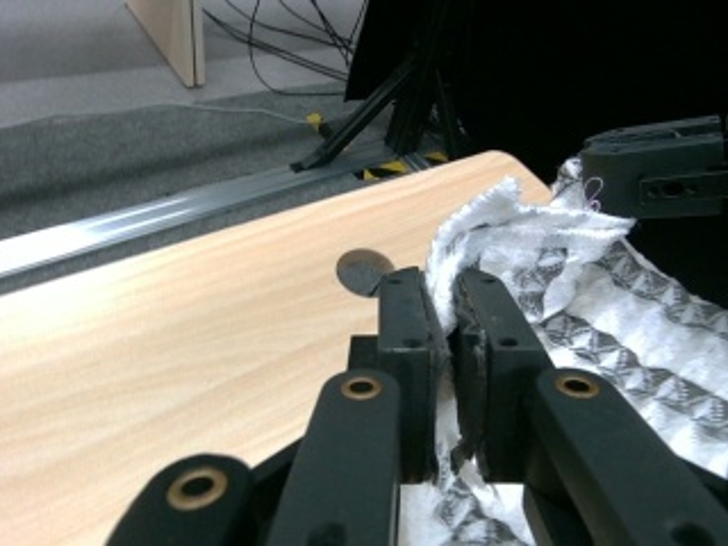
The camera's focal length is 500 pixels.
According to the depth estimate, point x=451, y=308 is 9.5 centimetres from the camera.
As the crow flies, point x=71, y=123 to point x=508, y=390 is 150.8 centimetres.
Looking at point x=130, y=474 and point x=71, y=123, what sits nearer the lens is point x=130, y=474.
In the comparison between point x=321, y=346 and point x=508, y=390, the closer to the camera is point x=508, y=390.
